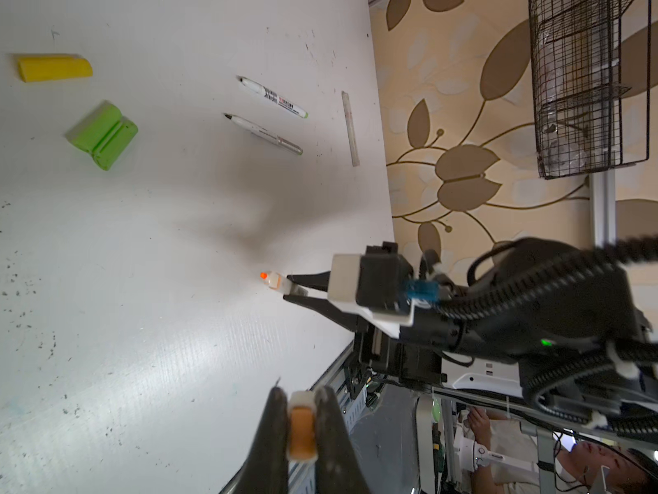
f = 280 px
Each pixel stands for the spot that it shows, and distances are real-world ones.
Measured point to point, the spot at pixel 125,50 and the spot at pixel 473,447 are one hundred fifty-seven centimetres apart.
The spot at pixel 230,44 sits deeper in the scene than the spot at pixel 125,50, by ten centimetres.
The spot at pixel 230,44 and the spot at pixel 345,360 are forty-eight centimetres apart.
The estimated depth of the spot at pixel 36,327 from the camera is sixteen centimetres.
